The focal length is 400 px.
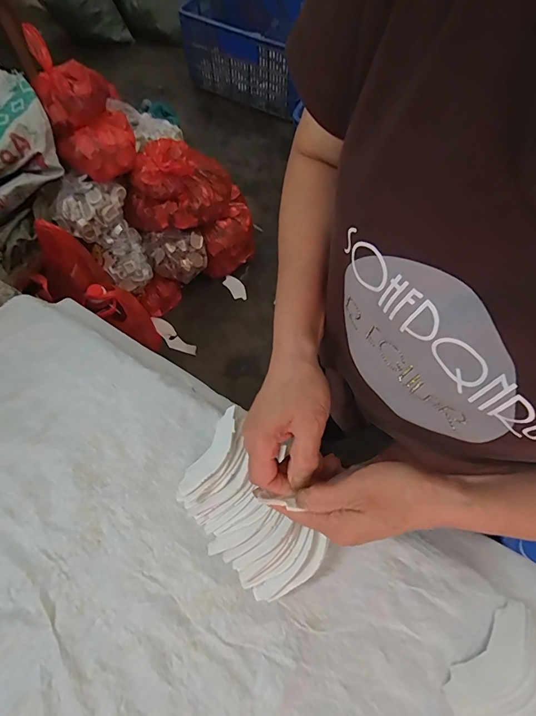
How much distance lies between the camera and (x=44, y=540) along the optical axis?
465 millimetres

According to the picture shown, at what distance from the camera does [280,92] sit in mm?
1898

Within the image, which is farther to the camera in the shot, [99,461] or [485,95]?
[99,461]

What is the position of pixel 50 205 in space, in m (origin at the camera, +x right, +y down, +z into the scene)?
(-0.627, -0.439, 1.148)

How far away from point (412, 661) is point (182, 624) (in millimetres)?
242

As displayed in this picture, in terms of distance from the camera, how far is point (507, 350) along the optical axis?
19.4 cm

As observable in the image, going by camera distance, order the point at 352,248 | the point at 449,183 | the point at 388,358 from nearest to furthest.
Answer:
the point at 449,183 < the point at 352,248 < the point at 388,358

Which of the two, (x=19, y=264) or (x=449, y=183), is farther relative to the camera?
(x=19, y=264)

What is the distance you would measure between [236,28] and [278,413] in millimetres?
2436

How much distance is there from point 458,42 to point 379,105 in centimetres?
4.4

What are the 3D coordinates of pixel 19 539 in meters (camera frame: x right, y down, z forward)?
(-0.292, 0.213, 0.467)

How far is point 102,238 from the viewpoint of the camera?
1214 millimetres

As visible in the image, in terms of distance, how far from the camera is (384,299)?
0.24 meters

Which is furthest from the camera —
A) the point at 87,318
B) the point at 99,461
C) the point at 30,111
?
the point at 30,111

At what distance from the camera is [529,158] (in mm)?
161

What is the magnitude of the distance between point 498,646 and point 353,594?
0.484 feet

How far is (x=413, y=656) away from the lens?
411 mm

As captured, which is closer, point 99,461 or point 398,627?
point 398,627

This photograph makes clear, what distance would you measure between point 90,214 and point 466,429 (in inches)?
46.89

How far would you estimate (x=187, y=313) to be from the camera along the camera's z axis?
4.637ft

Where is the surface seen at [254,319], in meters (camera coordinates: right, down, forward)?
(-0.049, -0.138, 1.440)

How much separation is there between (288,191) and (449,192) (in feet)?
0.59

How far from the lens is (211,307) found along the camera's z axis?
1.44 metres
